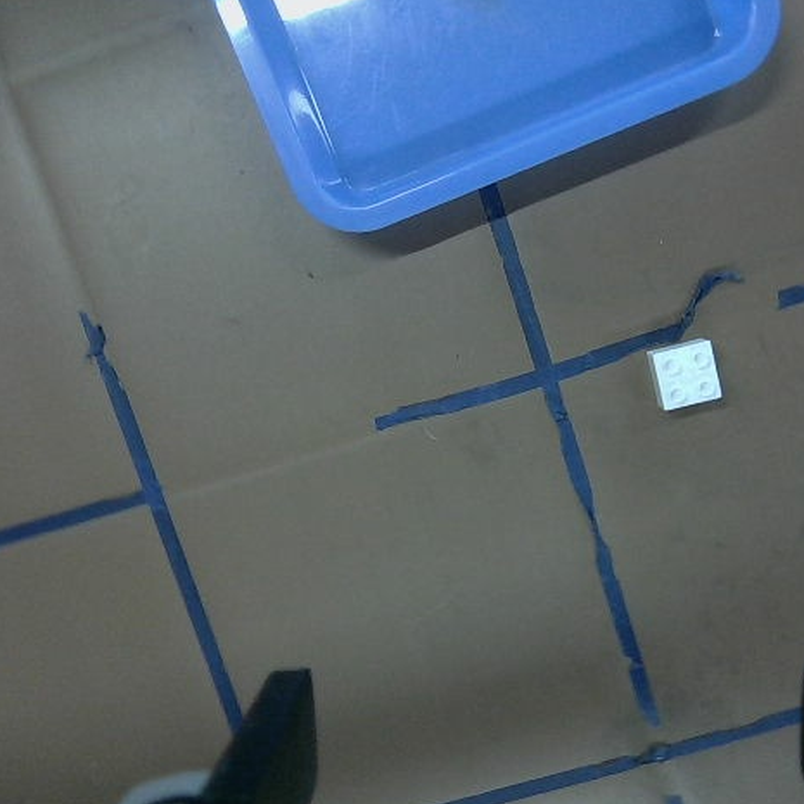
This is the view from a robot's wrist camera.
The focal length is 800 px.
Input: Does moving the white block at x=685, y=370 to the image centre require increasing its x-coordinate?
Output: no
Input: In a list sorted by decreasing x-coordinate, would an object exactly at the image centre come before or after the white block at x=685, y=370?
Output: after
